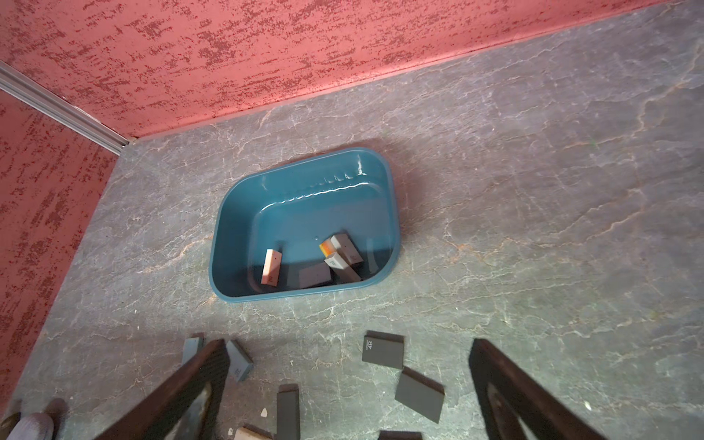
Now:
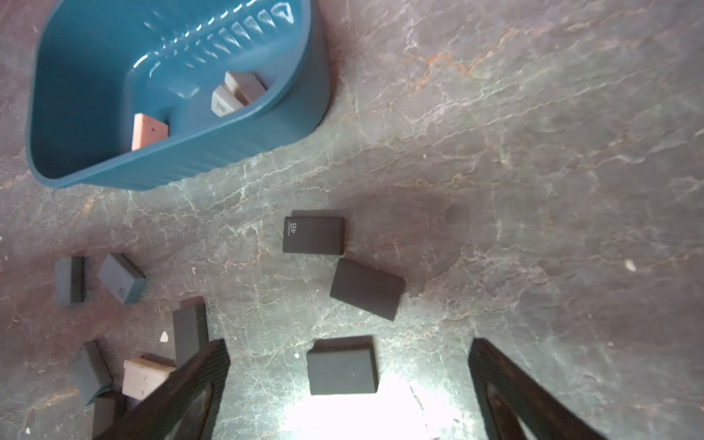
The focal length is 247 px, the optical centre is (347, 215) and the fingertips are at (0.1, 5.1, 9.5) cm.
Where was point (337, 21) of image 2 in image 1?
[400, 208]
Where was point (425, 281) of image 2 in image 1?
[458, 396]
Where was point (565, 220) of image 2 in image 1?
[546, 368]
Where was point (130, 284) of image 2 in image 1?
[245, 367]
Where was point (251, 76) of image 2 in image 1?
[345, 236]
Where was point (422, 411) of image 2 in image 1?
out of view
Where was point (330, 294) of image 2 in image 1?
[395, 398]
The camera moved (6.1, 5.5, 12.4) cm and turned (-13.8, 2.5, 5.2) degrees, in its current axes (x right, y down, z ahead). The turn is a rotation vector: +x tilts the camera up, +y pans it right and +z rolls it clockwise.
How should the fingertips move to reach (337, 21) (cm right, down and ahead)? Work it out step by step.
In image 1: (400, 208)
Lens distortion: small, but non-square pixels can throw off triangulation
Depth ≈ 20.4 cm
Right of the camera ≈ -0.8 cm
Down from the camera ≈ -15.0 cm
From the fingertips = (right, down, depth) - fingertips = (-0.8, -15.0, 20.4) - (0.1, 5.1, 9.5) = (-0.9, -20.1, 10.9) cm
Between the fingers? no
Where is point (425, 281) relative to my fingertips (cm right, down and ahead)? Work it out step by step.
In image 1: (458, 396)
Lens distortion: small, but non-square pixels can throw off triangulation
Depth ≈ 16.0 cm
Right of the camera ≈ 5.0 cm
Down from the camera ≈ 3.9 cm
From the fingertips = (right, down, depth) - fingertips = (5.0, 3.9, 16.0) - (0.1, 5.1, 9.5) = (4.9, -1.2, 6.5) cm
Between the fingers? no
